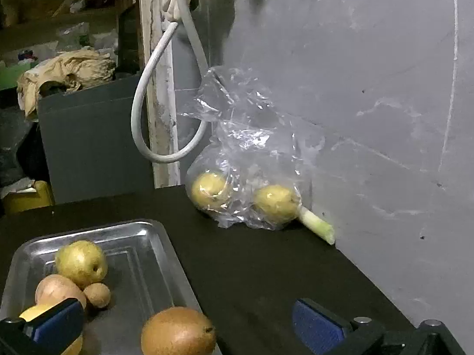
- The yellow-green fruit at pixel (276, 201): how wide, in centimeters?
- Approximately 6.1 cm.
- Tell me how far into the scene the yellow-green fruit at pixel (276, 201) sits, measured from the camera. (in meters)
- The yellow-green fruit at pixel (276, 201) sits about 0.418 m away.
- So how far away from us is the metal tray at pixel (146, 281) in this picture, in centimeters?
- That's 35.6 cm.
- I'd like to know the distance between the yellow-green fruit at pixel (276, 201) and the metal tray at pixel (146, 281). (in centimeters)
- Roughly 19.9 cm in a straight line.
